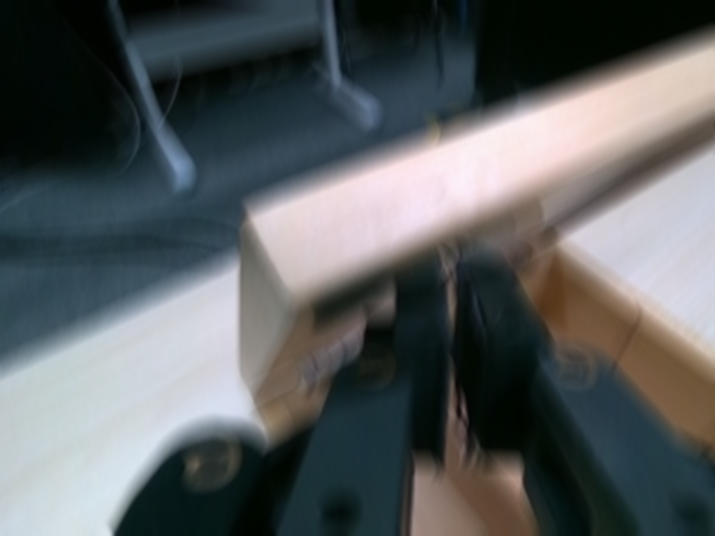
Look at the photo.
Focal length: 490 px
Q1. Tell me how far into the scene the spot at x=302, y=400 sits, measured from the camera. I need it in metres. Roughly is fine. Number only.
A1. 0.3

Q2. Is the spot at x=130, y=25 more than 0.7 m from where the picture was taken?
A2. Yep

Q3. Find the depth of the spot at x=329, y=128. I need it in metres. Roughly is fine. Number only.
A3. 1.9

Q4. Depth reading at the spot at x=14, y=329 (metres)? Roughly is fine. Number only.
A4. 1.3

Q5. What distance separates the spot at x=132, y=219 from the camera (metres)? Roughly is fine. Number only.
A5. 1.6

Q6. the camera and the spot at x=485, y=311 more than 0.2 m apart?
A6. Nope

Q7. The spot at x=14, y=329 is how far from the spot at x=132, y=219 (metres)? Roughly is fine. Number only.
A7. 0.5

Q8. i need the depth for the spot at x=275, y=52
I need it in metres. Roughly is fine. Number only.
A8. 2.4

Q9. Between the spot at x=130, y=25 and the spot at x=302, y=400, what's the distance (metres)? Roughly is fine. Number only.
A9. 1.9

